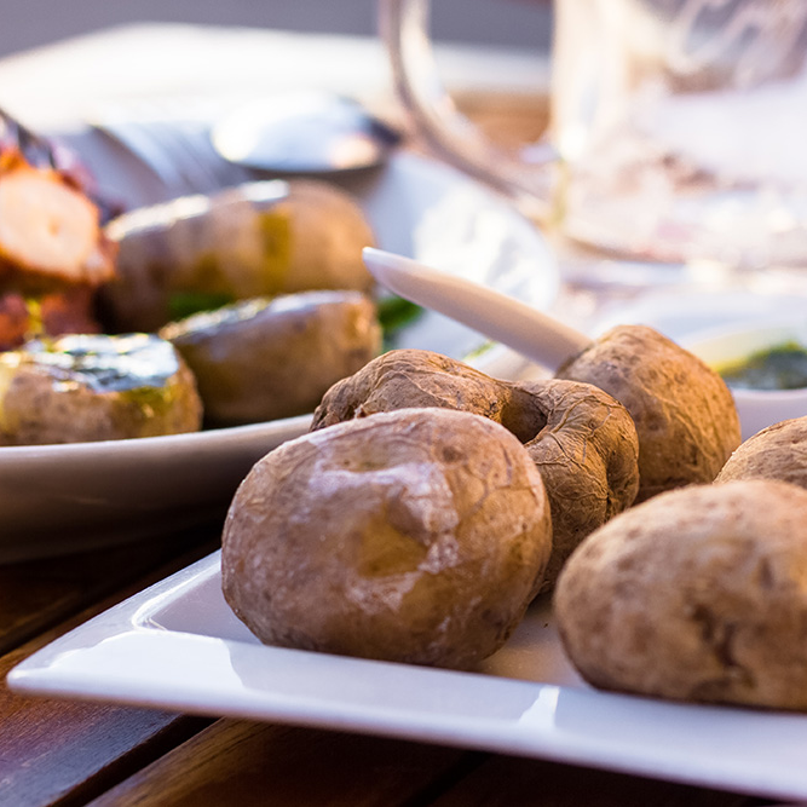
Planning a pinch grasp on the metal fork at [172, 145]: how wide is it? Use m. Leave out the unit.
0.028
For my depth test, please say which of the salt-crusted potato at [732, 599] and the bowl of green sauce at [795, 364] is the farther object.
bowl of green sauce
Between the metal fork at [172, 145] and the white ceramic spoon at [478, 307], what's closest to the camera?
white ceramic spoon
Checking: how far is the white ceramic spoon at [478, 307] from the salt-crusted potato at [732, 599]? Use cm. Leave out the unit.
12.3
